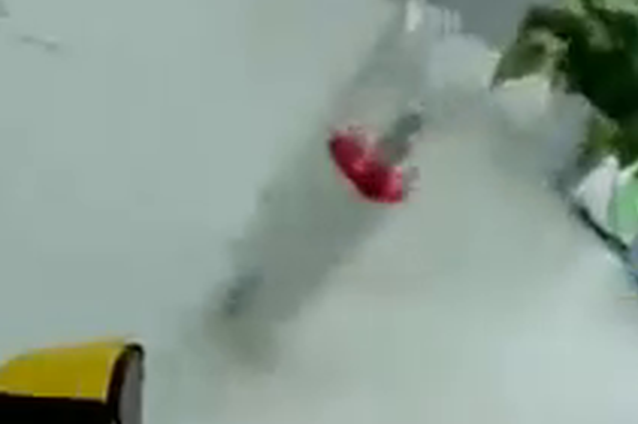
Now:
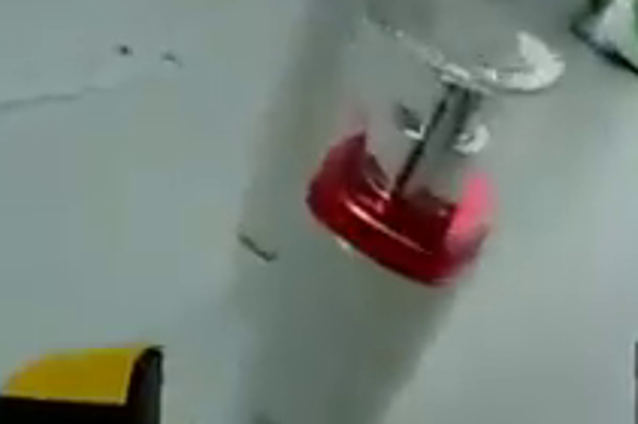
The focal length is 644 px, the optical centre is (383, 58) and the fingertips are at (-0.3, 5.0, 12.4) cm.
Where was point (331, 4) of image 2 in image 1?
[347, 100]
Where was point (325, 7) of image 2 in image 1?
[342, 101]
